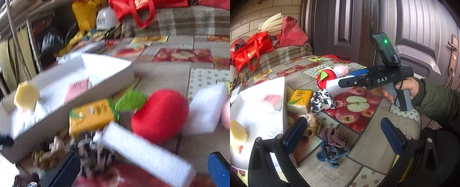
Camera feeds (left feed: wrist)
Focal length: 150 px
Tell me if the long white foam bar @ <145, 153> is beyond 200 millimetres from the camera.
No.
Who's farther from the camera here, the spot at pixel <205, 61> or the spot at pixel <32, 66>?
The spot at pixel <32, 66>.
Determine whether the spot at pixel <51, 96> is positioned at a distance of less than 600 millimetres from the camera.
Yes.
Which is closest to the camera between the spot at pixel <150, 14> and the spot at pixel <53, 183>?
The spot at pixel <53, 183>.
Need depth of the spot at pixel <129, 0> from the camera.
695 millimetres.
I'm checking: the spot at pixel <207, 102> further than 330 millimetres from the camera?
No.
